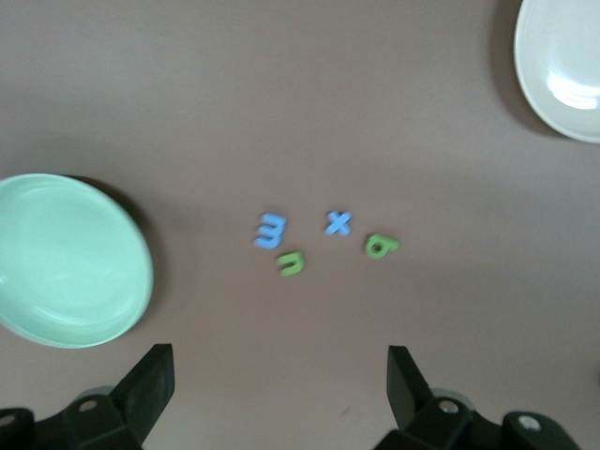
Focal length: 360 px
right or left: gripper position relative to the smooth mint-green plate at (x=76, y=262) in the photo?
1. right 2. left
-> 1
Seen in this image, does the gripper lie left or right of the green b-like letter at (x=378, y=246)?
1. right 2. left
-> 2
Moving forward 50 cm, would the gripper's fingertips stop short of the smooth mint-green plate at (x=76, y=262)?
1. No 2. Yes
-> 1
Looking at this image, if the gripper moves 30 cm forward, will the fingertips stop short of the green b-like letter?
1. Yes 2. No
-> 2
